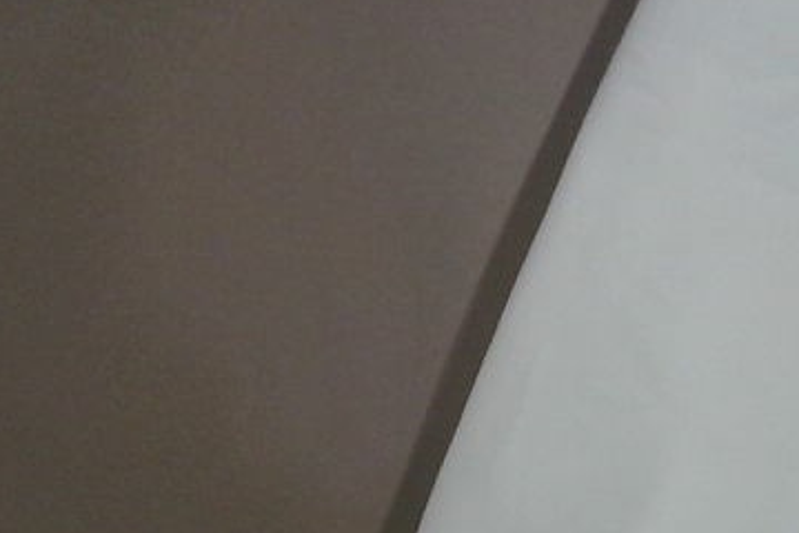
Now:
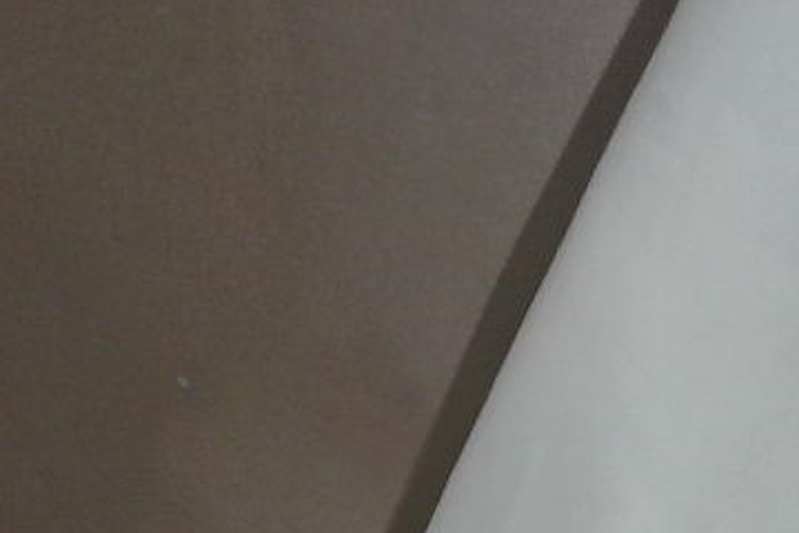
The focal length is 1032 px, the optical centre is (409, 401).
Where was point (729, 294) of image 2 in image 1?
out of view
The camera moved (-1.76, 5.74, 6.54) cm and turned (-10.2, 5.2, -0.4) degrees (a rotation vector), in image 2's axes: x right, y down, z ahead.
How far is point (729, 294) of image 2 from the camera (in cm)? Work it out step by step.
Same point in image 1: out of view, so can't triangulate
Estimated depth: about 19.3 cm
